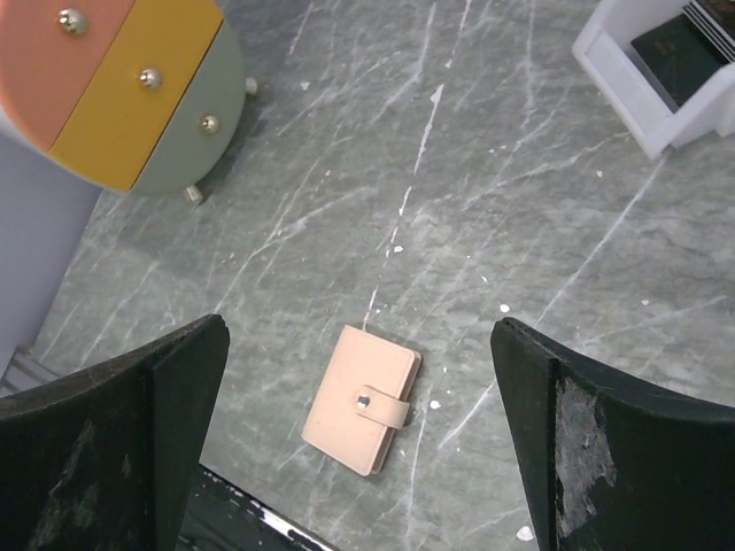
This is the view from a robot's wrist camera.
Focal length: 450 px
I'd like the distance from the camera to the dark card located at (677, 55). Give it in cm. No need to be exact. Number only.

35

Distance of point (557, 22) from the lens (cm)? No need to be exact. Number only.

41

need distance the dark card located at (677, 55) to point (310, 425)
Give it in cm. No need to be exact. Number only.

42

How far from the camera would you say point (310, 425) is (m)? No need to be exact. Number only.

0.39

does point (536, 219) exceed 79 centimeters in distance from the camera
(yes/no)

no

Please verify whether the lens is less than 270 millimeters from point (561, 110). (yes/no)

no

